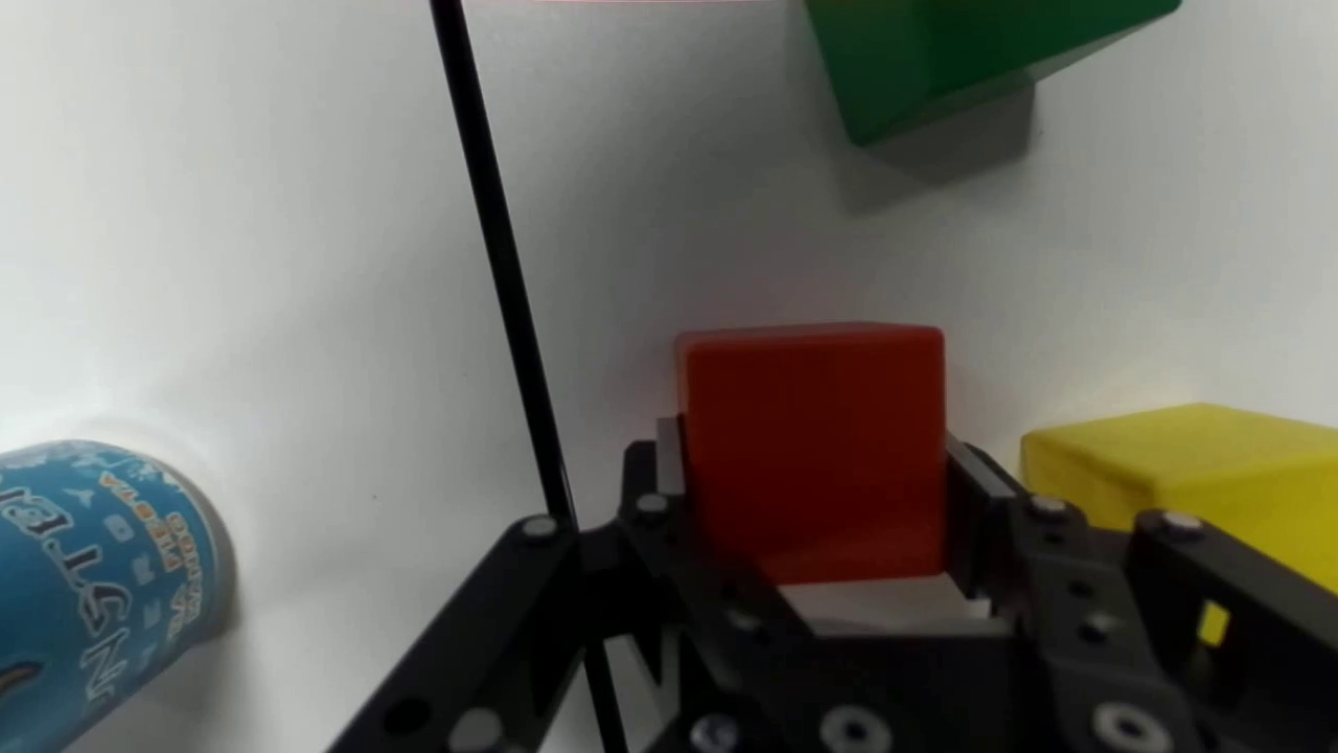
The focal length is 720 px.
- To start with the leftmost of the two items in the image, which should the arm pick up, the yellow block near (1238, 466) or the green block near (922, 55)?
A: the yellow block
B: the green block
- B: the green block
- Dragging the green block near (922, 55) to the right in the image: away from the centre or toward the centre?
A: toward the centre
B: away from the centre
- B: away from the centre
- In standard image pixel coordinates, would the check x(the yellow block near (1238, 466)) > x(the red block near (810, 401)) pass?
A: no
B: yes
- B: yes
